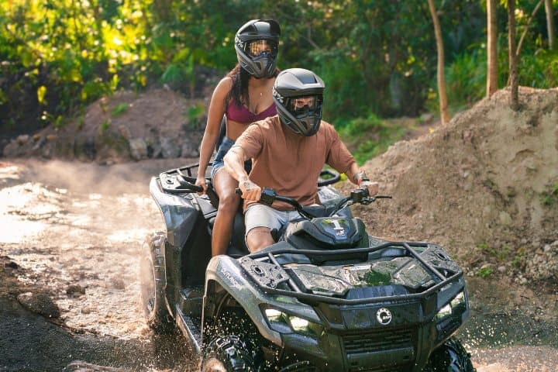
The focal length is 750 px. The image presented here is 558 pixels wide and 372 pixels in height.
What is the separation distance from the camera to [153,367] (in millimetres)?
5102

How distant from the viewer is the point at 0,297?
601 centimetres

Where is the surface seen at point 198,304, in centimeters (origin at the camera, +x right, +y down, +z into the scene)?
(-52, 77, 492)

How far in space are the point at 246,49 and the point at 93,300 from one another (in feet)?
8.43

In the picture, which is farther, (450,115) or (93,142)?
(93,142)

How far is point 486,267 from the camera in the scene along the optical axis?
7008 millimetres

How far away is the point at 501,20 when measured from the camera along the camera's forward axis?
38.3 feet

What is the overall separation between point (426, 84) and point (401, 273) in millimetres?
9877

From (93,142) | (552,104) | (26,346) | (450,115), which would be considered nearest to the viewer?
(26,346)

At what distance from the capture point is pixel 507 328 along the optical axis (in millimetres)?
5988

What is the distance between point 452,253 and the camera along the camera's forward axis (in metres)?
7.28

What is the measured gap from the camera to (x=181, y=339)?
5.63m

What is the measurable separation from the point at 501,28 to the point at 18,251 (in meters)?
7.95

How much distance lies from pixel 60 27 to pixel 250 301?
13.6 m

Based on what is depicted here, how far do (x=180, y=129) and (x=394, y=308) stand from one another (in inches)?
432

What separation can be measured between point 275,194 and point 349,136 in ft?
26.1

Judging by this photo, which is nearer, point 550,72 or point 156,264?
point 156,264

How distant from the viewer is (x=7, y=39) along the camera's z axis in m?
15.6

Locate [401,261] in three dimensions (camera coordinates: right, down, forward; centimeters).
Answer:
(63, 39, 389)

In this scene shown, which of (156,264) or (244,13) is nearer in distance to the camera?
(156,264)

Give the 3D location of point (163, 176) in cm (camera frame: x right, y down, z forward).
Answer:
(-89, -7, 580)

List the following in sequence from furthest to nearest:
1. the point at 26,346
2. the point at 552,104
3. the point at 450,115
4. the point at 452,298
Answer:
the point at 450,115 > the point at 552,104 > the point at 26,346 > the point at 452,298

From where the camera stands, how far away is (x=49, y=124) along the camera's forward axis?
15023mm
